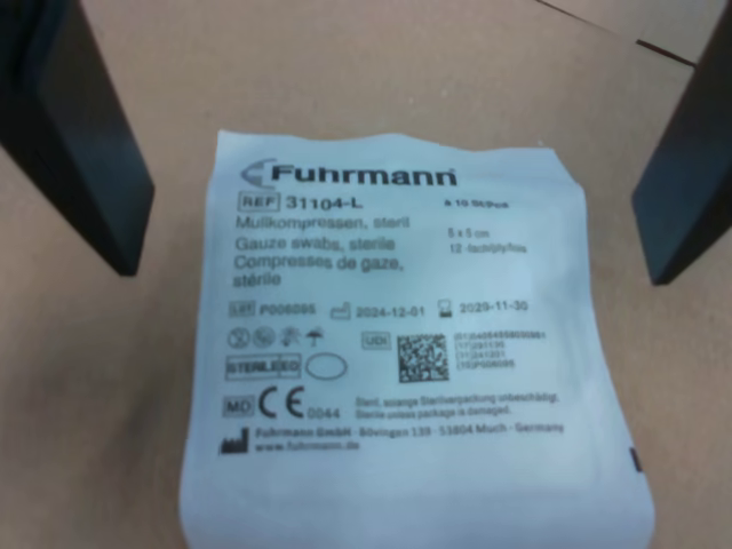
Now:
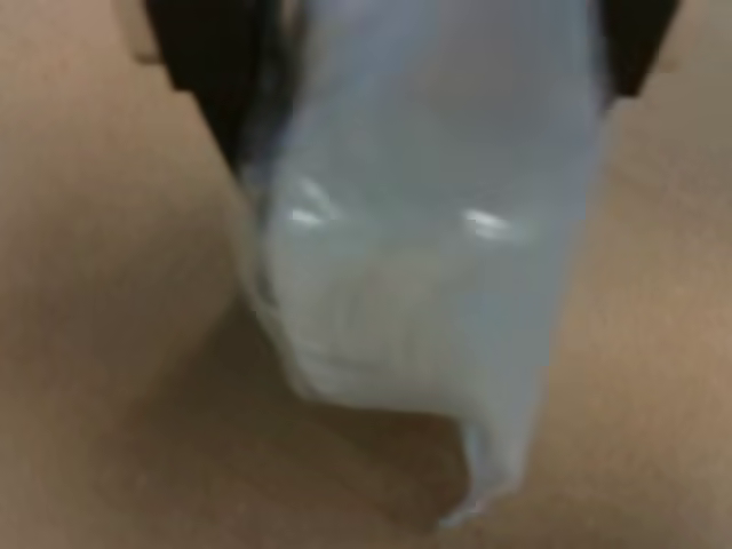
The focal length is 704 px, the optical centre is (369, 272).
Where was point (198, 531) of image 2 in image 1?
out of view
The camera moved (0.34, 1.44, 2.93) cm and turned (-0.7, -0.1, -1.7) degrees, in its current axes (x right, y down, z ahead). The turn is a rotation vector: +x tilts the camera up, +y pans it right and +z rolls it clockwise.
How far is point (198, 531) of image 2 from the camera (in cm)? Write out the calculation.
In image 1: out of view, so can't triangulate
Depth by eye ≈ 9.6 cm
